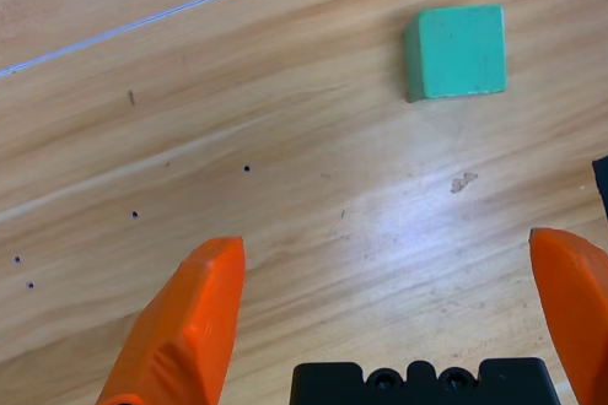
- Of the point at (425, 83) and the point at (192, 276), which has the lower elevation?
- It's the point at (425, 83).
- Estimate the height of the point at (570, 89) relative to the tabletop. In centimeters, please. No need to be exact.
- Its height is 0 cm.
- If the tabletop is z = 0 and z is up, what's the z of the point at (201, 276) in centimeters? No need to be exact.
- Its height is 16 cm.
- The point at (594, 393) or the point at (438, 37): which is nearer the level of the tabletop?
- The point at (438, 37) is lower.
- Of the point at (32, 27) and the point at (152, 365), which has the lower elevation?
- The point at (32, 27) is lower.
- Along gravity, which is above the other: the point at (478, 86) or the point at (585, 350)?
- The point at (585, 350) is higher.
